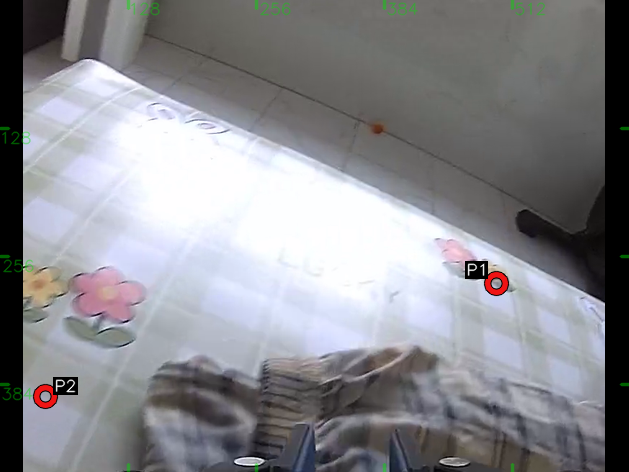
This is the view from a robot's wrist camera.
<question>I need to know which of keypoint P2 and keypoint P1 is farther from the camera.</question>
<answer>keypoint P1</answer>
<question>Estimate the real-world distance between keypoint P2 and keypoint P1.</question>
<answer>roughly 37.9 cm</answer>
